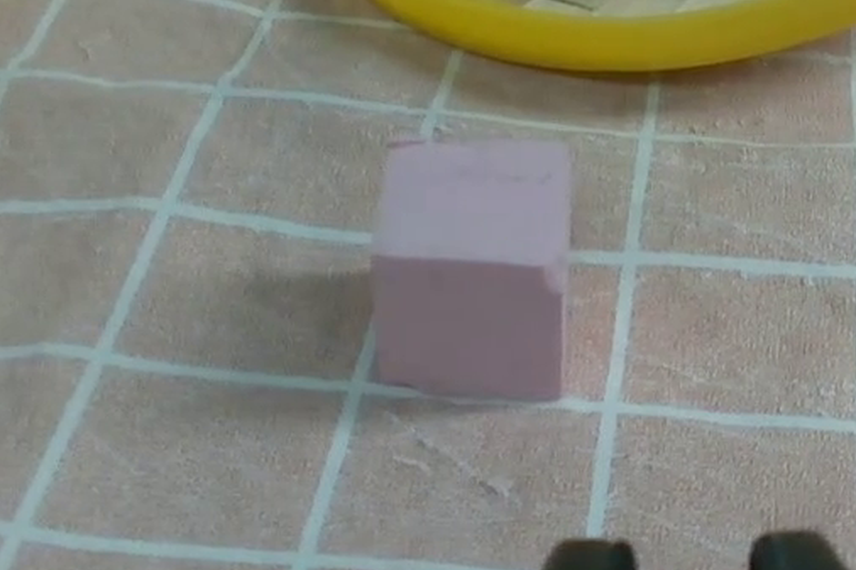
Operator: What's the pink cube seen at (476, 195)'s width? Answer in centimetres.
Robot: Approximately 3.3 centimetres.
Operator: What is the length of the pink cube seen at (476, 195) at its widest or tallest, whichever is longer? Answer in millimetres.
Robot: Approximately 47 millimetres.
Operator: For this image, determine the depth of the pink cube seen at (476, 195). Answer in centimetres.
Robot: Roughly 27.4 centimetres from the viewpoint.
